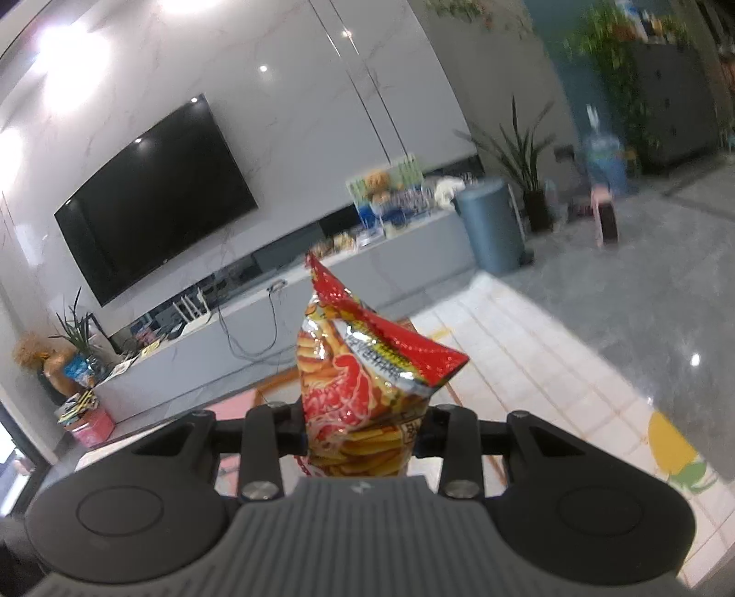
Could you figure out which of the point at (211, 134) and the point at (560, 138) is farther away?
The point at (560, 138) sits farther back.
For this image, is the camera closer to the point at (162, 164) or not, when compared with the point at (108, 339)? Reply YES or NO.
YES.
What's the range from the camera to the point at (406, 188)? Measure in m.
1.71 meters.
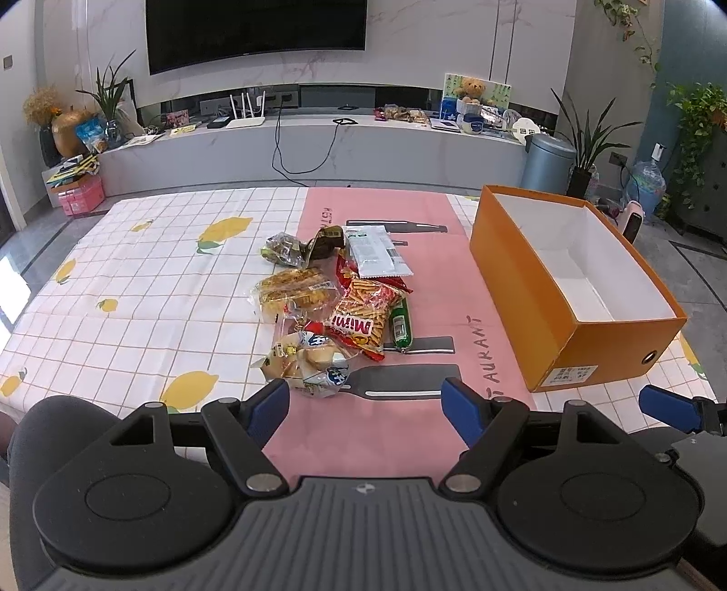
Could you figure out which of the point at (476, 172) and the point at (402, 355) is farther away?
The point at (476, 172) sits farther back.
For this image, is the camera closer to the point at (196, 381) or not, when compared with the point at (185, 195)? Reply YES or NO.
YES.
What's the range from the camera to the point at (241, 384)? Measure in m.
0.34 meters.
